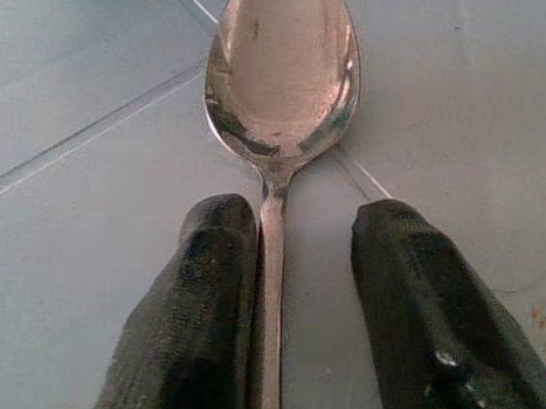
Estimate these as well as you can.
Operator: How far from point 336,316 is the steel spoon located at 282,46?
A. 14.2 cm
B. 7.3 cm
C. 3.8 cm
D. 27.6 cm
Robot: B. 7.3 cm
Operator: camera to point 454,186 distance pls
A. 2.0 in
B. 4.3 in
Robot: B. 4.3 in
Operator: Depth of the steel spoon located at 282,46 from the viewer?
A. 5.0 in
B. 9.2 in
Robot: A. 5.0 in
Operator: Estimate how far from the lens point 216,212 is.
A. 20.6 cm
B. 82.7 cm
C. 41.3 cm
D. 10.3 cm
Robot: D. 10.3 cm
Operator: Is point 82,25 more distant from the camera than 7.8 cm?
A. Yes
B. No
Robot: A. Yes
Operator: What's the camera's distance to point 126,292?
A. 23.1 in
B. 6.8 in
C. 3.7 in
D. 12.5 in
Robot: C. 3.7 in
